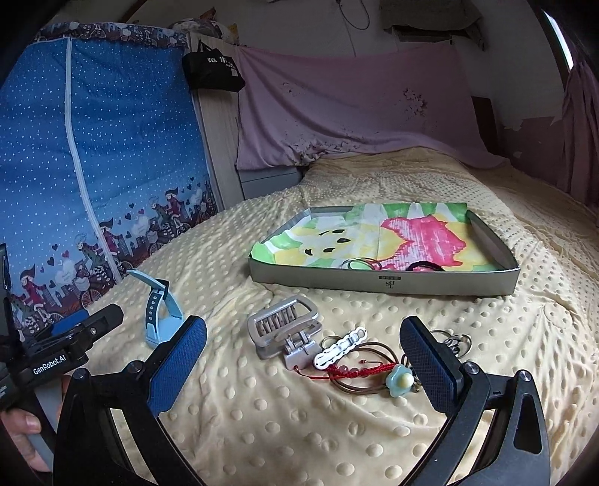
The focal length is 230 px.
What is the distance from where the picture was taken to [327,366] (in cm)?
16.2

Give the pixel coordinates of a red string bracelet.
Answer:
(352, 372)

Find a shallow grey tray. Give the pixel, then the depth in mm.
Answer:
[382, 279], 228 mm

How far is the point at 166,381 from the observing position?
6.4 cm

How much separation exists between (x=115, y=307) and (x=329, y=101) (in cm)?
167.0

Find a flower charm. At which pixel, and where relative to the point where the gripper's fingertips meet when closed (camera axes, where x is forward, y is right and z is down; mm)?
[400, 381], offset (0, 67, 53)

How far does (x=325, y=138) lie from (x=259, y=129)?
0.449m

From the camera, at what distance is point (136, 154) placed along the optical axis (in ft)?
2.331

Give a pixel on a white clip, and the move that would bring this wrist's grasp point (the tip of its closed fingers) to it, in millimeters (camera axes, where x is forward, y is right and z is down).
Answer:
(339, 348), offset (47, 30, 42)

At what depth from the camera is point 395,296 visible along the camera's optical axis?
0.236 metres

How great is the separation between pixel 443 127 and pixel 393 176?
0.897 m

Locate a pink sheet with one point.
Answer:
(356, 112)

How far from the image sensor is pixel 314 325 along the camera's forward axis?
0.646 ft

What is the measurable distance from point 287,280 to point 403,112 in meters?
1.543

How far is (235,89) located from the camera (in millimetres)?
1146

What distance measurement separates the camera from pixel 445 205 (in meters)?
0.379

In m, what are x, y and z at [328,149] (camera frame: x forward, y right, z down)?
(1.250, 0.162, -0.601)

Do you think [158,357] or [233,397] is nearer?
[158,357]

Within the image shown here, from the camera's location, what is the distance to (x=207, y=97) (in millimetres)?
1119

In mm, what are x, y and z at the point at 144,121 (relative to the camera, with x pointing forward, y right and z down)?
(709, -683, -570)

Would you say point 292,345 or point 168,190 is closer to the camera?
point 292,345

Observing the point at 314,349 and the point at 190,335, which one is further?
the point at 314,349

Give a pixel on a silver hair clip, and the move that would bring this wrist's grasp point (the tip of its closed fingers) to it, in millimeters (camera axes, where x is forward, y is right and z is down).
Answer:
(286, 331), offset (46, -12, 26)
